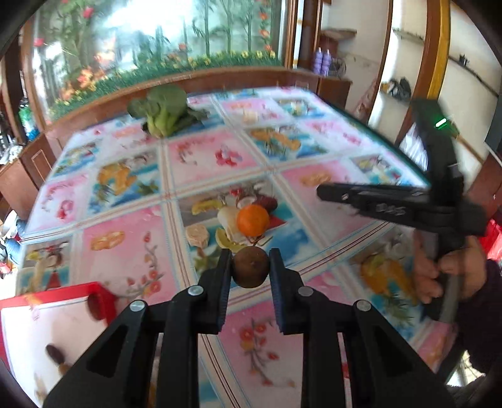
If the camera may only move in a straight line, which of the brown walnut-like fruit at (251,264) or the orange at (253,220) is the shorter trip to bump?
(A) the brown walnut-like fruit
(B) the orange
=> A
If a robot cleared objects in order of distance from the camera, nearest first, would the orange at (253,220) be cleared before the brown walnut-like fruit at (251,264)?
(A) yes
(B) no
=> B
